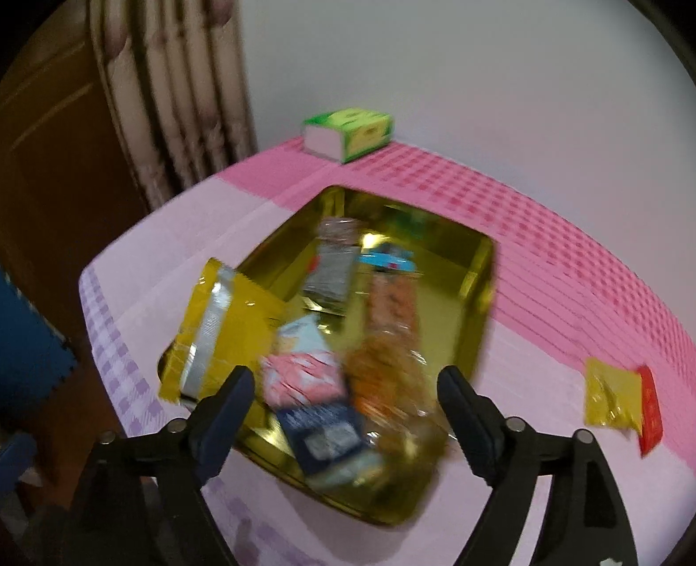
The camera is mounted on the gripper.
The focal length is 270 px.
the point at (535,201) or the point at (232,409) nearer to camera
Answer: The point at (232,409)
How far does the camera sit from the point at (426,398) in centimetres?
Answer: 13.1 cm
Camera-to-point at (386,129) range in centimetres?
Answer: 42.6 cm
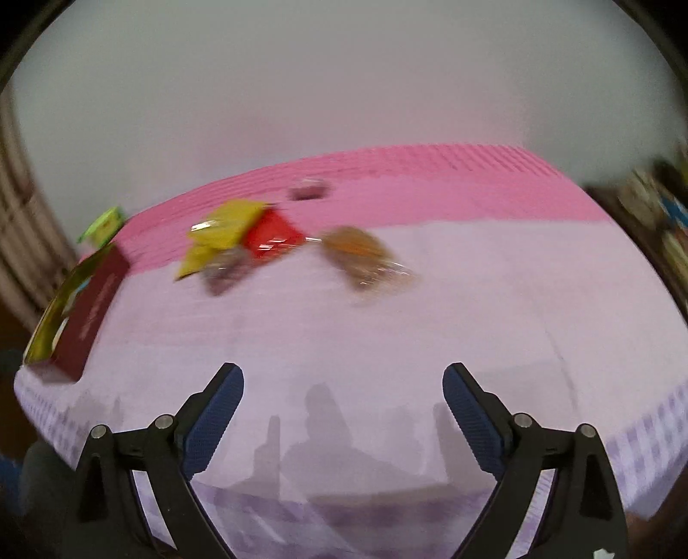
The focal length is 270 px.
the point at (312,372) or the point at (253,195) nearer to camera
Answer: The point at (312,372)
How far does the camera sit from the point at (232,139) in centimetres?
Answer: 44.7 cm
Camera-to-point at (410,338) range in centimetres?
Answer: 17.3 cm
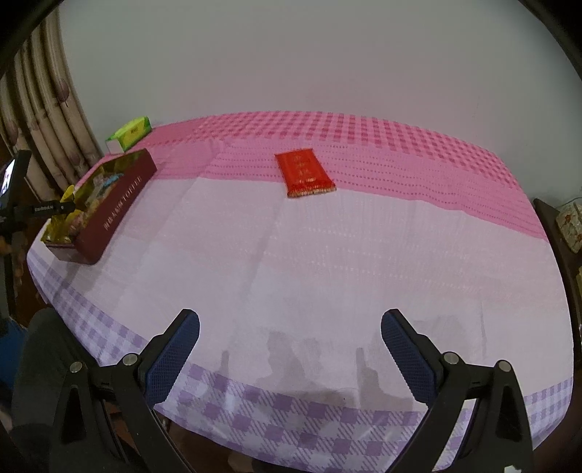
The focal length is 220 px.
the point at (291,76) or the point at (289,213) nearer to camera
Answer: The point at (289,213)
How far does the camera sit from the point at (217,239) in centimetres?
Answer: 24.2 cm
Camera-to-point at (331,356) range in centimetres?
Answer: 15.9 cm
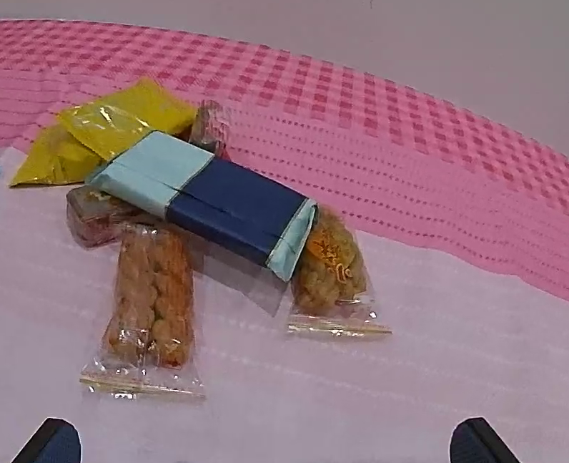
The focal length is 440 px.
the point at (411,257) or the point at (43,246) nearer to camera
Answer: The point at (43,246)
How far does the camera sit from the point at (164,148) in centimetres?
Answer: 24.8 cm
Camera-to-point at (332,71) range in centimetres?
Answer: 48.4 cm
